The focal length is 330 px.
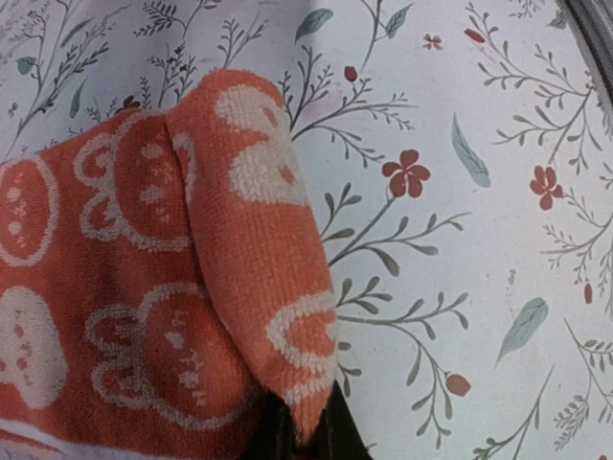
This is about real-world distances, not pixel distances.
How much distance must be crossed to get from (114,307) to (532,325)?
5.93 inches

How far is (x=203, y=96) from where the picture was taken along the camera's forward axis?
0.09 meters

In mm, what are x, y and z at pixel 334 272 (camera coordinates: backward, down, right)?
(-108, 16, 10)

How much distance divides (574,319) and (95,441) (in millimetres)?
192

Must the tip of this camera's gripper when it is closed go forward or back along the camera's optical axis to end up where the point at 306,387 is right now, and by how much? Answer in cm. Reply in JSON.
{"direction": "back", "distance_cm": 2.2}

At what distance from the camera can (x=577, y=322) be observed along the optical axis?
97 millimetres

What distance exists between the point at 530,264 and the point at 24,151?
245mm

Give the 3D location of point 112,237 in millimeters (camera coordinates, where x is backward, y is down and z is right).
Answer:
(-98, 4, -65)

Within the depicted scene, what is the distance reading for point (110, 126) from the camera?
0.321ft

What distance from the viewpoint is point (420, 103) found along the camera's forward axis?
0.12 m

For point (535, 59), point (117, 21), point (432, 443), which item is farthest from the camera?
point (117, 21)

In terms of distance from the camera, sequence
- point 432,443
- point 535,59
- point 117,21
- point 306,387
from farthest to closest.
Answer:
point 117,21 → point 535,59 → point 432,443 → point 306,387

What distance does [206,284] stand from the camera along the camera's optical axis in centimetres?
8.7

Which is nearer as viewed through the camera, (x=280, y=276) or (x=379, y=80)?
(x=280, y=276)

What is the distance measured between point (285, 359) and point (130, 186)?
7.2 cm

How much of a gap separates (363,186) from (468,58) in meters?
0.08

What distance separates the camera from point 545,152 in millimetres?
112

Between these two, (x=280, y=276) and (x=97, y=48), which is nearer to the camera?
(x=280, y=276)

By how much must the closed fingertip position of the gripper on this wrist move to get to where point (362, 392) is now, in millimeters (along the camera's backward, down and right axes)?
(-5, 4, 19)

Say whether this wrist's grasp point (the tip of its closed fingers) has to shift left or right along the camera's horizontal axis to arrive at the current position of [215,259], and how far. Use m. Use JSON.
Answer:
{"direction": "left", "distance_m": 0.023}

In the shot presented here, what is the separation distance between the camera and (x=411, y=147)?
11.5 centimetres

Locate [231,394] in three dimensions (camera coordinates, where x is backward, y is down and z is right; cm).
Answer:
(-8.7, 5.0, -2.2)

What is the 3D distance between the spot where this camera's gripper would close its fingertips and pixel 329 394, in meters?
0.02

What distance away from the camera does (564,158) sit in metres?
0.11

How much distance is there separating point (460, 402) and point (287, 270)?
81 millimetres

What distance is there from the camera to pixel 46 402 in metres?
0.09
